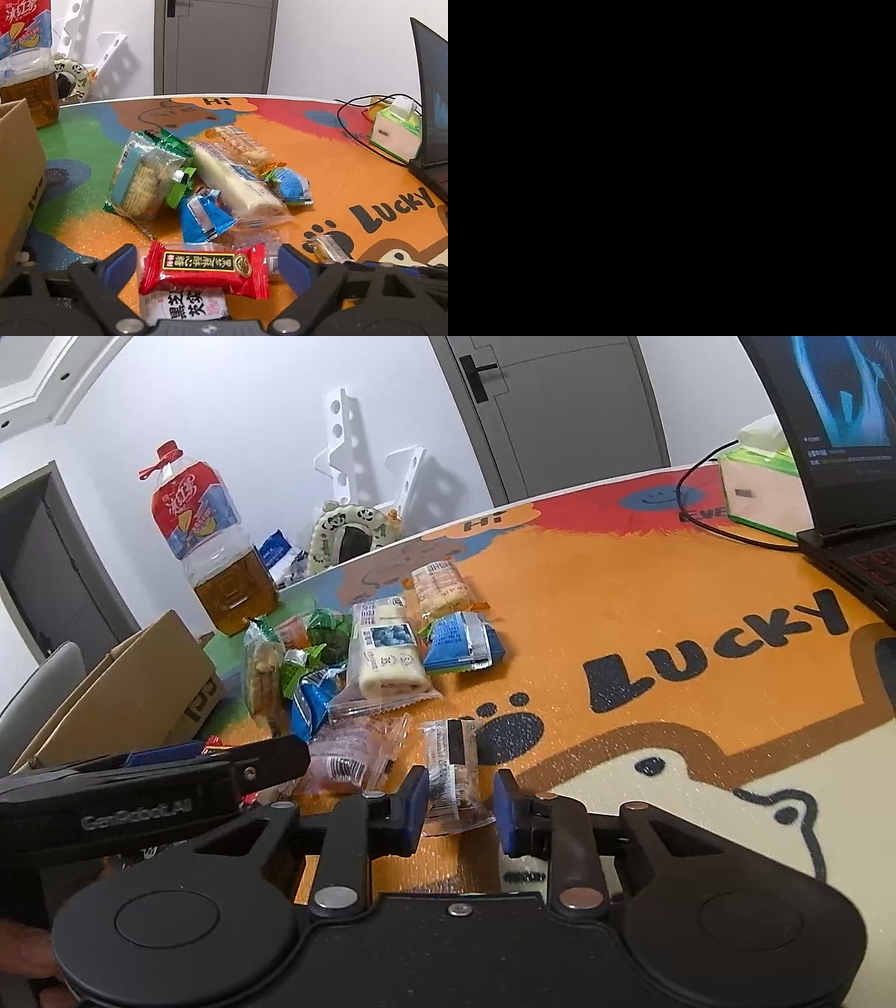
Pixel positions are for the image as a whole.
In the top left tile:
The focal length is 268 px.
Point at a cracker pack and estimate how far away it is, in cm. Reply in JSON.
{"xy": [143, 178], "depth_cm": 19.6}
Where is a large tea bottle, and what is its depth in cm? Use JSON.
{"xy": [24, 63], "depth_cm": 30.8}
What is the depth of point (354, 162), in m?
0.338
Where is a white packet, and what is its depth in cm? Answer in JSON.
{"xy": [182, 307], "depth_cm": 13.0}
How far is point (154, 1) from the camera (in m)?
1.424
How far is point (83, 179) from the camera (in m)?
0.269
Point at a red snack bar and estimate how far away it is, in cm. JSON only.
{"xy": [204, 270], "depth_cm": 13.3}
